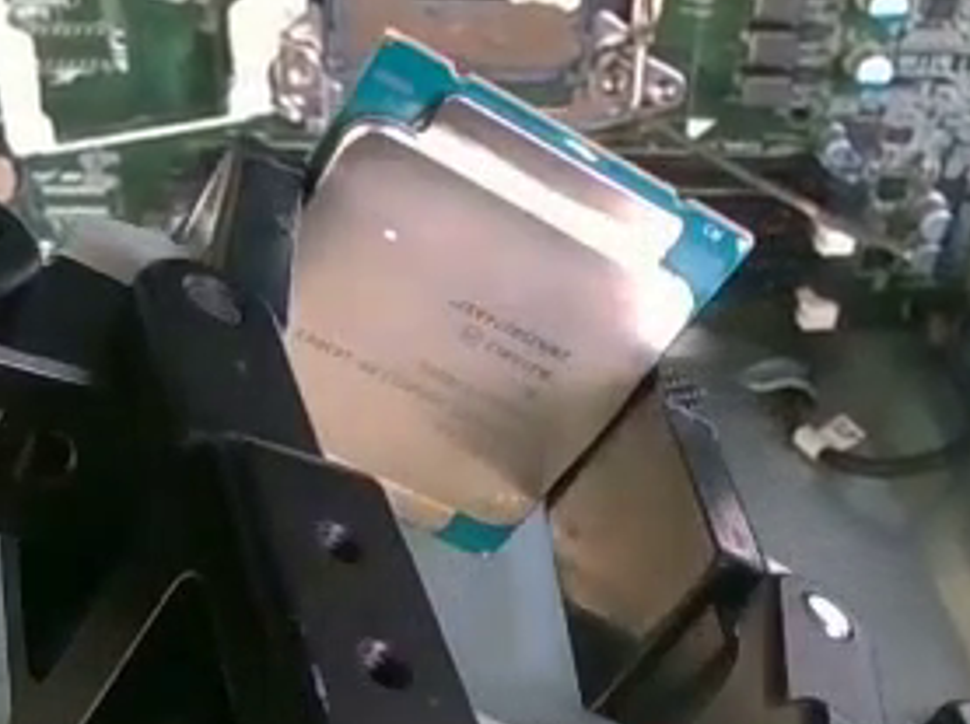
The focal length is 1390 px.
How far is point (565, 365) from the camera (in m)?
0.149
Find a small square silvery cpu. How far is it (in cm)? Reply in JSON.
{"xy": [495, 281], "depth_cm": 14.3}
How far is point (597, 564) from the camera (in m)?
0.147
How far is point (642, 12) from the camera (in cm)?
30.1
